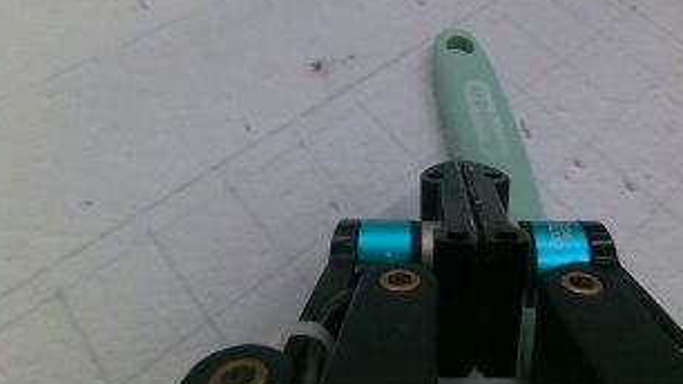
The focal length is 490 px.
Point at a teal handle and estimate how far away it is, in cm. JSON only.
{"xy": [483, 139], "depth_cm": 11.0}
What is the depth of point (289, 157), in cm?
12.0
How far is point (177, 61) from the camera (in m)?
0.132
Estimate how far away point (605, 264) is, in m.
0.076
